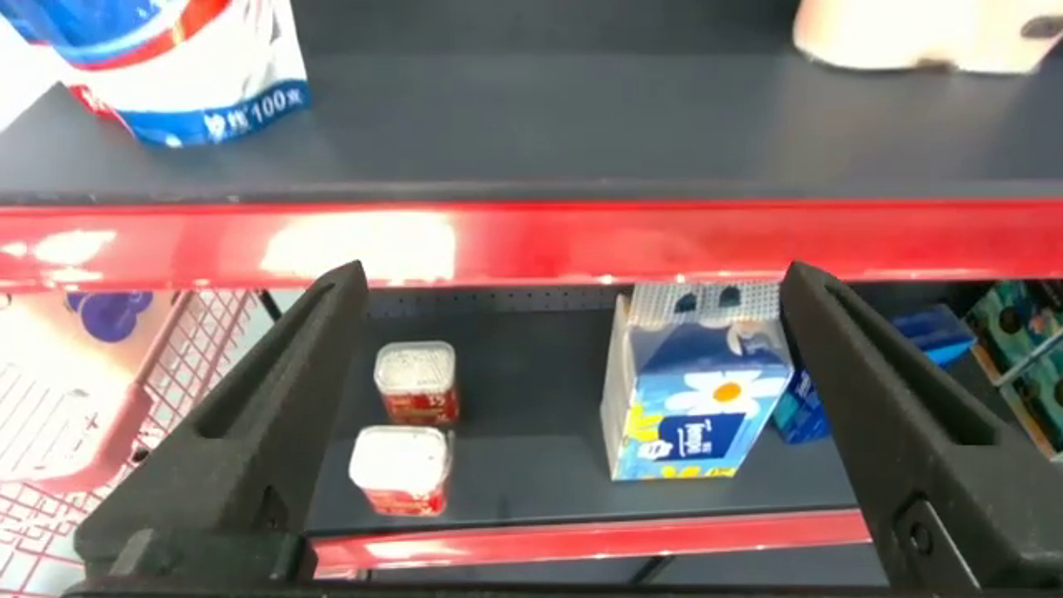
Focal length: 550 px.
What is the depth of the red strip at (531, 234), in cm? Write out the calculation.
Actual size ≈ 3.8 cm
Endpoints: (531, 203), (531, 284)
Size in pixels = 284 - 203 = 81 px
Distance from the camera = focal length * actual size / size in pixels = 550 * 3.8 / 81 = 25.8 cm
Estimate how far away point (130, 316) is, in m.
0.556
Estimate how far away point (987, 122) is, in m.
0.302
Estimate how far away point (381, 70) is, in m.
0.334
